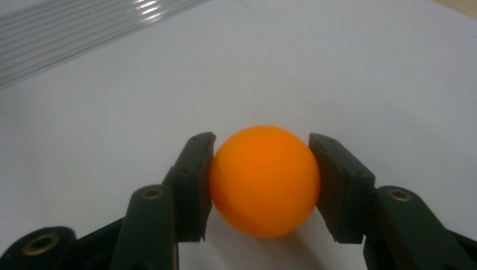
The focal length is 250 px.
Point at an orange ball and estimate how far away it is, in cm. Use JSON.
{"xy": [263, 179], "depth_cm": 6.9}
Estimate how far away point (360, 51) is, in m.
0.18
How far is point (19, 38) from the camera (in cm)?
19.7
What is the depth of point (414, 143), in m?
0.14
